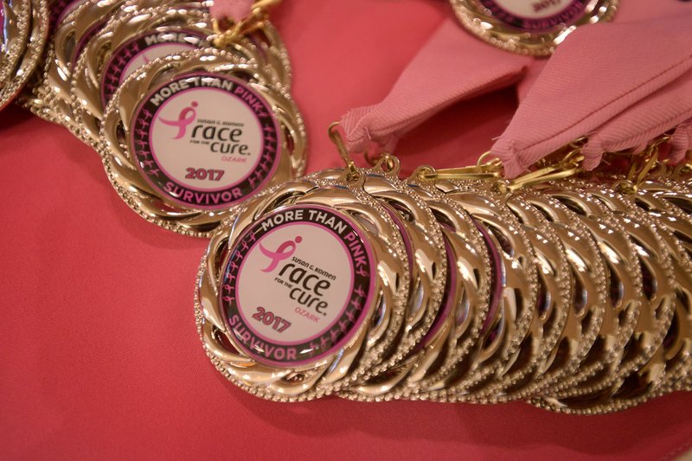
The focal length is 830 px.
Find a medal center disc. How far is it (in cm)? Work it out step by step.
Position in the image: (297, 285)
Opposite edges: (254, 358), (341, 214)
Apparent size = sqrt((341 - 254)^2 + (358 - 214)^2) = 168 px
Physical size: about 5.1 cm
Depth = focal length * physical size / apparent size = 830 * 5.1 / 168 = 25.2 cm
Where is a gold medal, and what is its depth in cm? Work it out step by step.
Position in the image: (420, 278)
Opposite edges: (396, 160), (396, 397)
Apparent size = 397 - 160 = 237 px
Physical size: about 7.1 cm
Depth = focal length * physical size / apparent size = 830 * 7.1 / 237 = 24.9 cm
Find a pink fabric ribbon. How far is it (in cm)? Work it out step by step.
Position in the image: (432, 86)
Opposite edges: (346, 137), (500, 49)
Apparent size = sqrt((500 - 346)^2 + (137 - 49)^2) = 177 px
Physical size: about 6.2 cm
Depth = focal length * physical size / apparent size = 830 * 6.2 / 177 = 29.1 cm
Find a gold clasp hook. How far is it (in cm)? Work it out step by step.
Position in the image: (463, 171)
Opposite edges: (414, 175), (501, 167)
Apparent size = sqrt((501 - 414)^2 + (175 - 167)^2) = 87 px
Physical size: about 2.9 cm
Depth = focal length * physical size / apparent size = 830 * 2.9 / 87 = 27.7 cm
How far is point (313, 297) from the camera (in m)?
0.25
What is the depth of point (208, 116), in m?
0.29
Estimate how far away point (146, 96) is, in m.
0.29
